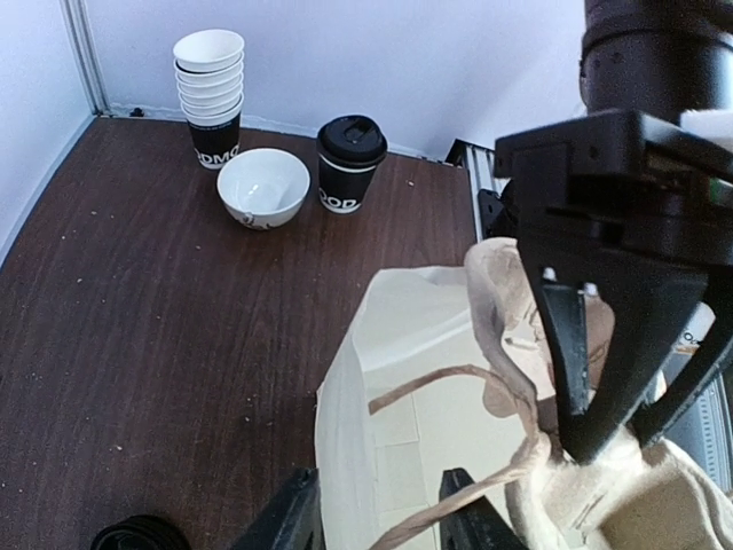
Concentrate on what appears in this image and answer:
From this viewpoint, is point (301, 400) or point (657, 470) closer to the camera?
point (657, 470)

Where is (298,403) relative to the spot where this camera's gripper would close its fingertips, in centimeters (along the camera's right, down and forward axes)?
(-8.6, 7.3, 30.6)

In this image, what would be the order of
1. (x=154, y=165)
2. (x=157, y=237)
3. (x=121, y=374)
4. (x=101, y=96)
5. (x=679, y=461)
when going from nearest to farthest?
1. (x=679, y=461)
2. (x=121, y=374)
3. (x=157, y=237)
4. (x=154, y=165)
5. (x=101, y=96)

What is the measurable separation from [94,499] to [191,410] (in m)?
0.158

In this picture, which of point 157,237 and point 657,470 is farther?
point 157,237

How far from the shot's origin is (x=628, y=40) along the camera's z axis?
0.074 meters

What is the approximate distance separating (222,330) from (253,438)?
5.05 inches

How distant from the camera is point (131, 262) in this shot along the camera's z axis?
1.414 ft

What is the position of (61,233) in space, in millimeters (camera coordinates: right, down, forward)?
(-455, -78, 424)

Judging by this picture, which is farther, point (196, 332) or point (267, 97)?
point (267, 97)

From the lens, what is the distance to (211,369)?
395 mm

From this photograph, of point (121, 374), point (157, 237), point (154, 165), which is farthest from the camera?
point (154, 165)

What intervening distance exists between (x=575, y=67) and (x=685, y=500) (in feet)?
2.093

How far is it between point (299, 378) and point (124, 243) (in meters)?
0.301

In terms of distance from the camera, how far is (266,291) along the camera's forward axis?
45.5 centimetres

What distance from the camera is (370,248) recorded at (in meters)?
0.517

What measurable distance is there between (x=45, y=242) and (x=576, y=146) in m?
0.622

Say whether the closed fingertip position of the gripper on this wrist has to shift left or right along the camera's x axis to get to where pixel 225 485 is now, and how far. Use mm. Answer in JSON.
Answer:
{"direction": "left", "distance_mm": 157}

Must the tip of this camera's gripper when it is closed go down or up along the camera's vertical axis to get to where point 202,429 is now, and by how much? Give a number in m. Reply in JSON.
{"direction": "down", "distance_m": 0.097}

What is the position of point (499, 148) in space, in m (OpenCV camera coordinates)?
(0.037, -0.042, 0.108)

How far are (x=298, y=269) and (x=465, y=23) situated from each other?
434 mm

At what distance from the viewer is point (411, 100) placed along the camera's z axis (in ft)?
1.973

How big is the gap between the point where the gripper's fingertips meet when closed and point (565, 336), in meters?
0.072

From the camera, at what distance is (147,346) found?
38.8cm

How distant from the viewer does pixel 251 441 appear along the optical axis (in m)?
0.368

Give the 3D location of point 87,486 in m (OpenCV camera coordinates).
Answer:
(-0.311, 0.214, 0.296)

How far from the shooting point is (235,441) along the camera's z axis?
1.195ft
